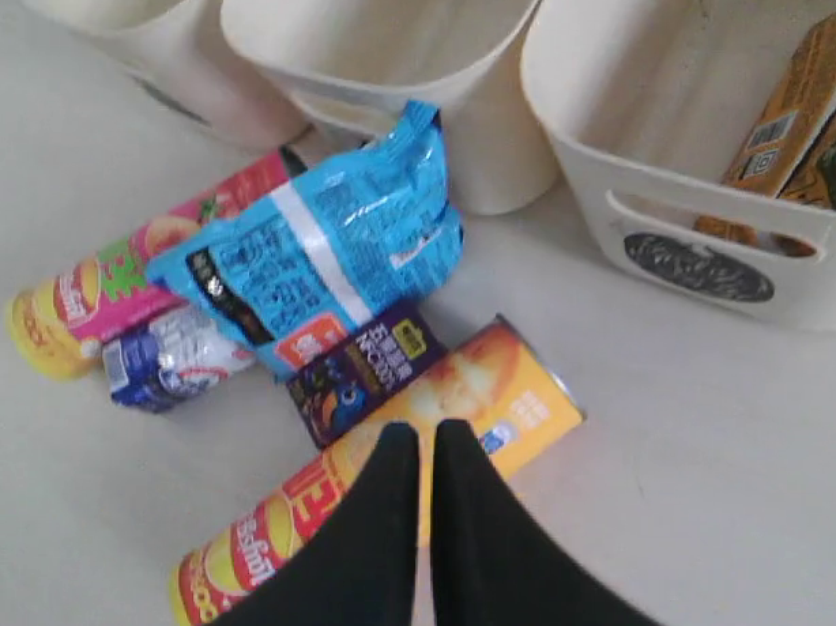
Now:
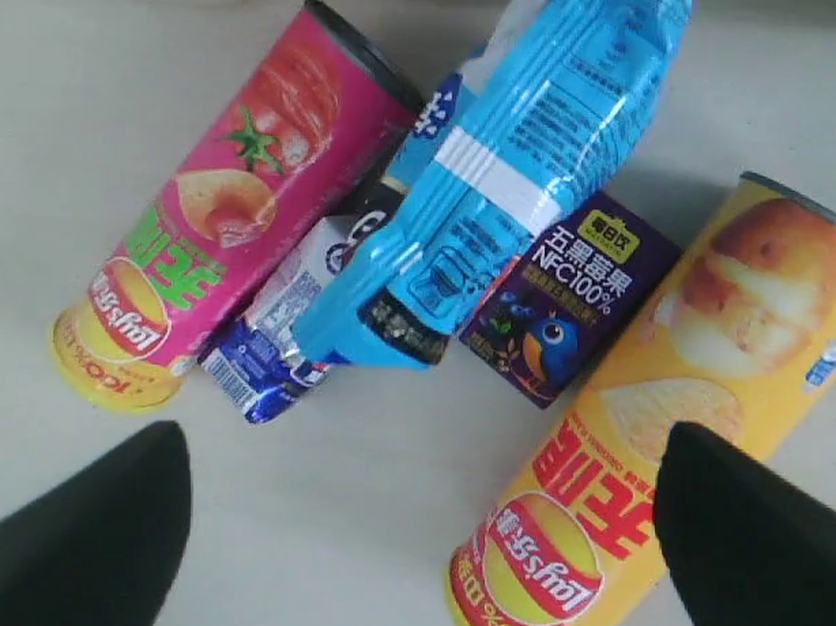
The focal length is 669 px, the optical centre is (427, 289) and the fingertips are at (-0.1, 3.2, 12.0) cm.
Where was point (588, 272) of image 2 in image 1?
[388, 360]
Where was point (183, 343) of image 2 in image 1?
[99, 328]
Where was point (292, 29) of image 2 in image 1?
[265, 158]
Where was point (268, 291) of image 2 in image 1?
[174, 309]
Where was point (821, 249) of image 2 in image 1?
[507, 354]
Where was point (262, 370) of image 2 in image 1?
[140, 363]
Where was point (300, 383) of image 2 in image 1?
[163, 384]
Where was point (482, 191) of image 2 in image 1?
[286, 217]
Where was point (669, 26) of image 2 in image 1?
[424, 174]
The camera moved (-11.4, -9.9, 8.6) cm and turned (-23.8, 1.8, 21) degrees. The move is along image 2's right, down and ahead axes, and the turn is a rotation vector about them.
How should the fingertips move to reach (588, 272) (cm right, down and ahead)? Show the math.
Same point in image 1: (388, 360)
Lens distortion: small
Corrected for the turn = (388, 360) rotated by (23.8, -1.8, -21) degrees = (342, 95)
Shift in x = 342 − 588 = -246 px
Pixels from centre = 342 − 427 = -85 px
Depth = (focal length × move right − pixels from centre × move ahead) / shift = (669 × (-11.4) − (-85) × 8.6) / (-246) = (-7626.6 − (-731)) / (-246) = -6895.6 / (-246) = 28.0 cm
Right of the camera = (x − centre x) × depth / focal length = (588 − 427) × 28.0 / 669 = 6.7 cm
Down from the camera = (y − centre y) × depth / focal length = (272 − 289) × 28.0 / 669 = -0.7 cm
Offset = (right, down, depth) − fingertips = (6.7, -0.7, 28.0) − (-0.1, 3.2, 12.0) = (6.8, -3.9, 16.0) cm
Between the fingers? no
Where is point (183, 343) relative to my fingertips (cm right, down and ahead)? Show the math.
Same point in image 1: (99, 328)
Lens distortion: small
Corrected for the turn = (99, 328) rotated by (23.8, -1.8, -21) degrees = (49, 174)
Shift in y = 174 − 343 = -169 px
Pixels from centre = 174 − 289 = -115 px
Depth = (focal length × move down − pixels from centre × move ahead) / shift = (669 × (-9.9) − (-115) × 8.6) / (-169) = (-6623.1 − (-989)) / (-169) = -5634.1 / (-169) = 33.3 cm
Right of the camera = (x − centre x) × depth / focal length = (183 − 427) × 33.3 / 669 = -12.1 cm
Down from the camera = (y − centre y) × depth / focal length = (343 − 289) × 33.3 / 669 = 2.7 cm
Offset = (right, down, depth) − fingertips = (-12.1, 2.7, 33.3) − (-0.1, 3.2, 12.0) = (-12.0, -0.5, 21.3) cm
Between the fingers? no
